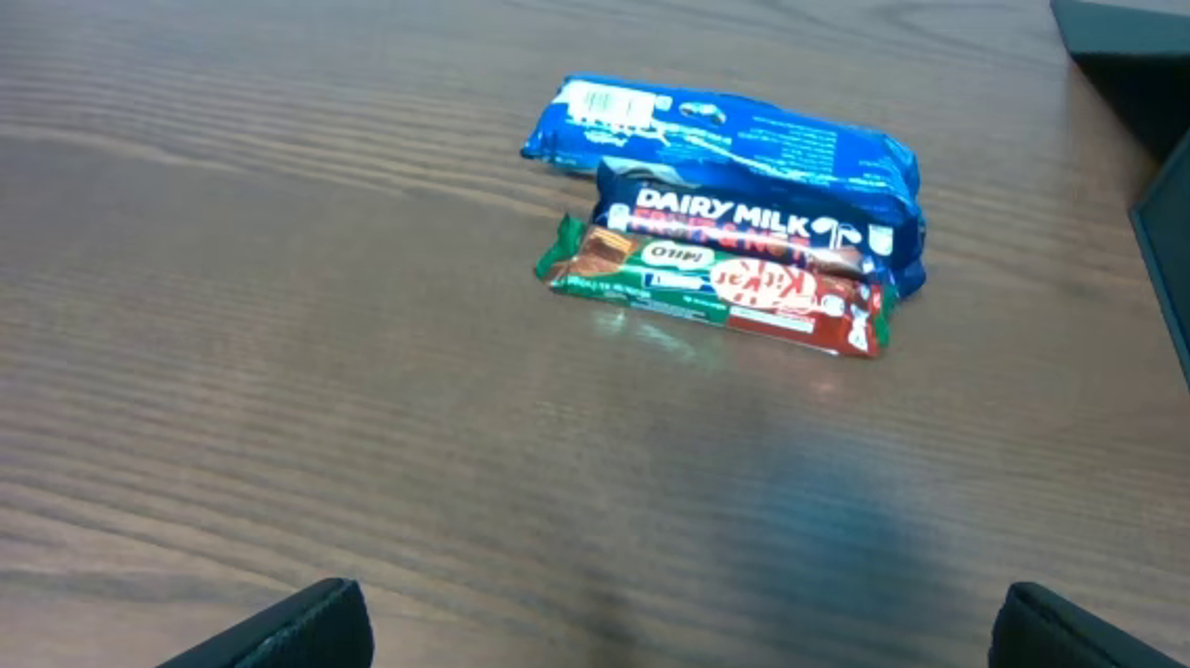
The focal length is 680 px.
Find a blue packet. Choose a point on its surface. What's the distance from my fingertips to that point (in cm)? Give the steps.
Where the fingertips would meet: at (668, 618), depth ≈ 9.5 cm
Blue packet: at (696, 132), depth ≈ 29.0 cm
Forward = object depth - fingertip depth = 29.0 - 9.5 = 19.5 cm
Right of the fingertips ≈ 1.0 cm
Down from the fingertips ≈ -13.8 cm
Distance = √(forward² + right² + down²) = √(19.5² + 1.0² + (-13.8)²) = 23.9 cm
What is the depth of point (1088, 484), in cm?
24.0
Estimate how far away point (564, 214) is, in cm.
31.0
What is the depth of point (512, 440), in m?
0.238
